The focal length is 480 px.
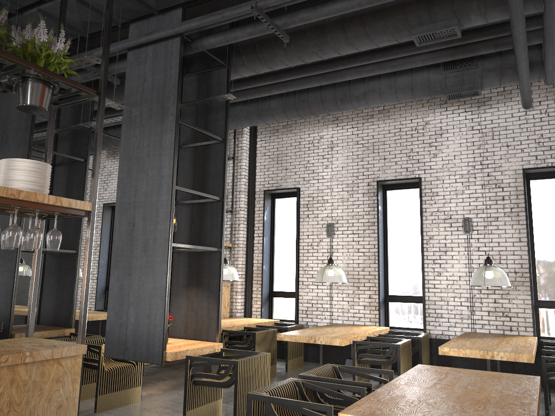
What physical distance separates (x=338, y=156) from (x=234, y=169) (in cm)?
218

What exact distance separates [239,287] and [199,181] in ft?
13.1

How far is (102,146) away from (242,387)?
7438 mm

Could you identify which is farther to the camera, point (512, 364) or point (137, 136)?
point (512, 364)

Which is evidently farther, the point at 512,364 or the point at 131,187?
the point at 512,364

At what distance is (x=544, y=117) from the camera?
7.73m

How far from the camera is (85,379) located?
595 cm

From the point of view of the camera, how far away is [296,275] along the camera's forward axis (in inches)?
368

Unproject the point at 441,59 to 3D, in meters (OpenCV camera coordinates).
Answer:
(2.22, -1.88, 6.49)

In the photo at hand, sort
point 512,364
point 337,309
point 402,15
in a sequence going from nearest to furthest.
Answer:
1. point 402,15
2. point 512,364
3. point 337,309

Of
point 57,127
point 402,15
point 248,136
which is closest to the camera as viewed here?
point 402,15

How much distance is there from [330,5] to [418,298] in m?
5.52

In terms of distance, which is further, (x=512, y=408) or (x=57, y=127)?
(x=57, y=127)

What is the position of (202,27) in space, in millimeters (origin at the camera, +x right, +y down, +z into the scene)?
(-832, -1901, 5362)

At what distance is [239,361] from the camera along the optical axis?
183 inches

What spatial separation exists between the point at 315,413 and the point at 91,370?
3972 mm

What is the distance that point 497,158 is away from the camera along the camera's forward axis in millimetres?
7967

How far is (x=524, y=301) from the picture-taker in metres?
7.46

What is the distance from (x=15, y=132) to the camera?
6.73 metres

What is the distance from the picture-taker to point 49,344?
10.8ft

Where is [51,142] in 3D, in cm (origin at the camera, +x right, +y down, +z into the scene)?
(-183, -45, 388)

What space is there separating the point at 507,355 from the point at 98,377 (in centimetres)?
459

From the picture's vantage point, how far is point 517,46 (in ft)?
18.5
